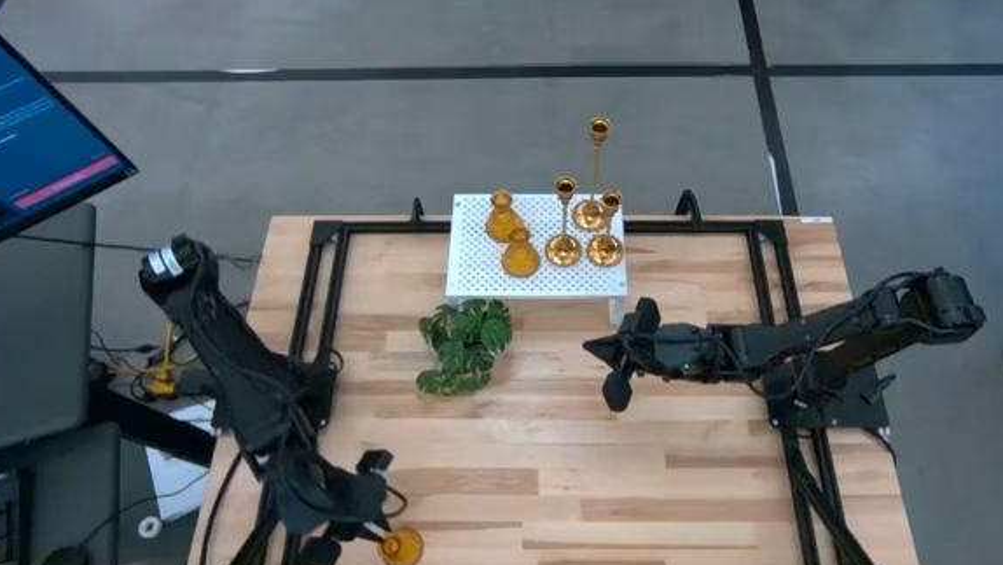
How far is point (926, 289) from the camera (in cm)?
69.7
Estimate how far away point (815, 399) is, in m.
0.907
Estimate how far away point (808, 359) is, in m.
0.893
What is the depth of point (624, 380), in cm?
81.9
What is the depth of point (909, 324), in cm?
67.5
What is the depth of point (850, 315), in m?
0.701
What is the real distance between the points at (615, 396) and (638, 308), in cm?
15.7
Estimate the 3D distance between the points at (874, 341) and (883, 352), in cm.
1.9
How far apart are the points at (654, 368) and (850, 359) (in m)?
0.292
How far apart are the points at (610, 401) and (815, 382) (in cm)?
33.2
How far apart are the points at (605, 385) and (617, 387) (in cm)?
1.8
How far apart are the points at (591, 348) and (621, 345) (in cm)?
4.9
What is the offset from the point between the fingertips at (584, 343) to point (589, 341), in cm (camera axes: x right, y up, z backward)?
0.8, 0.4, 0.9
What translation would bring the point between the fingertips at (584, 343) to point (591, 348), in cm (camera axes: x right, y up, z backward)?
1.0, -0.8, 1.3
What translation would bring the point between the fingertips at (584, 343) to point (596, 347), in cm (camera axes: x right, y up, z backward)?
1.8, -0.4, 2.5
